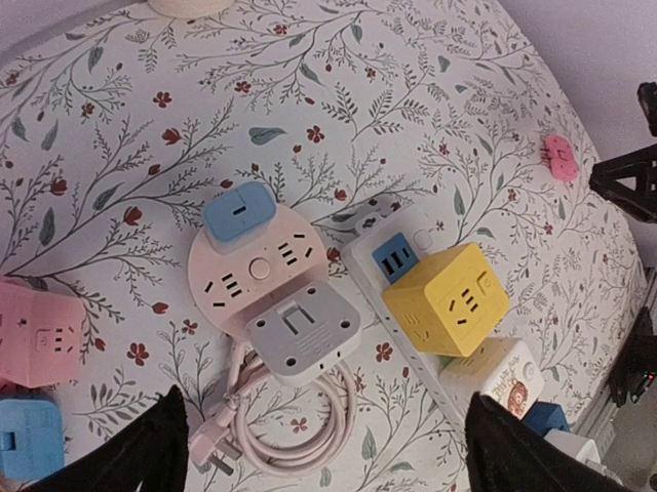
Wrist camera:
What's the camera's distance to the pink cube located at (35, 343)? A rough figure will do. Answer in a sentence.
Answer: The distance between the lens and the pink cube located at (35, 343) is 15 cm.
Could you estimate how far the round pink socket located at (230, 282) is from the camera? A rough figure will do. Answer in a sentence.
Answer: The depth of the round pink socket located at (230, 282) is 23 cm.
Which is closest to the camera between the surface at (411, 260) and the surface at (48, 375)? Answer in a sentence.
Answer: The surface at (411, 260) and the surface at (48, 375) differ in depth, and the closer of them is the surface at (48, 375).
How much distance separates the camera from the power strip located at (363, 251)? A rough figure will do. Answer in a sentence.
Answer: The power strip located at (363, 251) appears at a camera distance of 26 cm.
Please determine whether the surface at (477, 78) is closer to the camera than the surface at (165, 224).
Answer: no
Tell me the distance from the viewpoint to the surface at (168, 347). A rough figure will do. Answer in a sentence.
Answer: Looking through the camera, the surface at (168, 347) is about 23 cm away.
